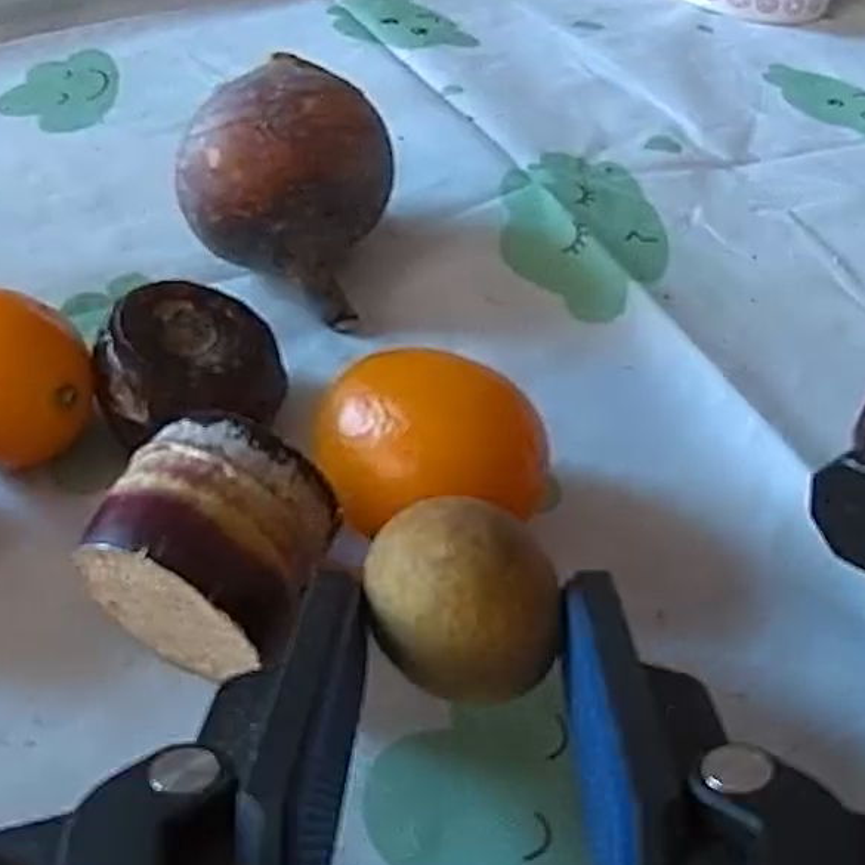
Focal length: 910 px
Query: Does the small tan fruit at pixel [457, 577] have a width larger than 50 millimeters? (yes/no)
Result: no
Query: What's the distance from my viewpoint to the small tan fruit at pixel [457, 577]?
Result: Roughly 110 millimeters from the viewpoint.
